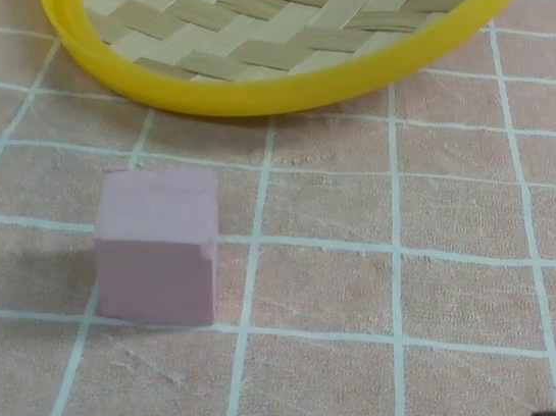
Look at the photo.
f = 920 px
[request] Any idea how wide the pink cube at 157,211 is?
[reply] approx. 3.5 cm
